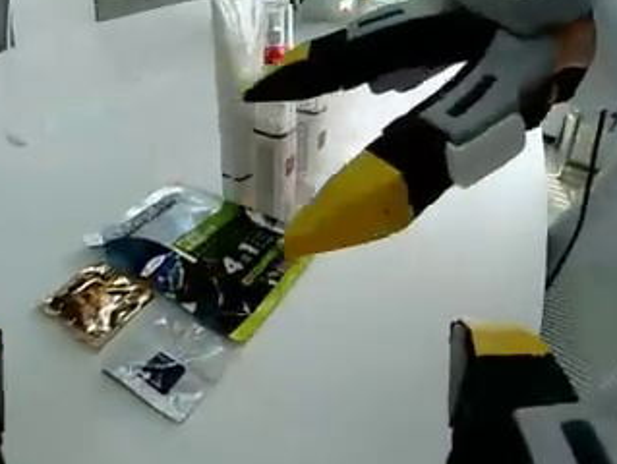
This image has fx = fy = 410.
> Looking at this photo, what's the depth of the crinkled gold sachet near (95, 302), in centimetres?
25.9 centimetres from the camera.
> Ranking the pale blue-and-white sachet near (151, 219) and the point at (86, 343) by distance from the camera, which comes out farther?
The pale blue-and-white sachet near (151, 219) sits farther back.
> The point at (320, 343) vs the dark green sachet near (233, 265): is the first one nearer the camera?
Yes
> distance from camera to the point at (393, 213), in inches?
The camera is 5.7 inches from the point at (393, 213).
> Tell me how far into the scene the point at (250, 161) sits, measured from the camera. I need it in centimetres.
The depth is 32.3 centimetres.
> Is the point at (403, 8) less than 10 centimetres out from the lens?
No
